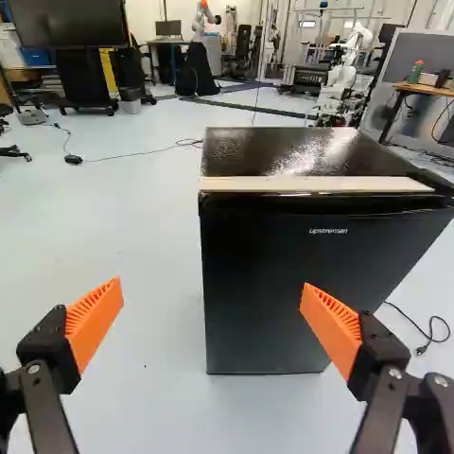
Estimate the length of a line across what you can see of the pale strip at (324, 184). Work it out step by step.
True size ≈ 41.4 cm
Edges: (199, 184), (422, 184)
Size in the image = 422 - 199 = 223 px
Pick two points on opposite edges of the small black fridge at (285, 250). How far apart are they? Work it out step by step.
True size ≈ 45.3 cm
Edges: (200, 250), (427, 250)
Size in the image = 427 - 200 = 227 px
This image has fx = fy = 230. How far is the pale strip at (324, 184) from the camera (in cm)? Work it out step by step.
Distance = focal length · true size / size in the image = 230 · 41.4 / 223 = 42.7 cm
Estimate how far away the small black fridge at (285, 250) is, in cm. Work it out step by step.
Distance = focal length · true size / size in the image = 230 · 45.3 / 227 = 45.9 cm
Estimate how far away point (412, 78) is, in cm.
231.3
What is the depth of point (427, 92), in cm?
209.7
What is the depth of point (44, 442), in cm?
7.4
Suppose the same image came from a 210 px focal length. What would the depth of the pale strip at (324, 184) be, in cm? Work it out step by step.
Distance = focal length · true size / size in the image = 210 · 41.4 / 223 = 39.0 cm
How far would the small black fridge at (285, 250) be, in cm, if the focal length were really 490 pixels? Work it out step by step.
Distance = focal length · true size / size in the image = 490 · 45.3 / 227 = 97.8 cm
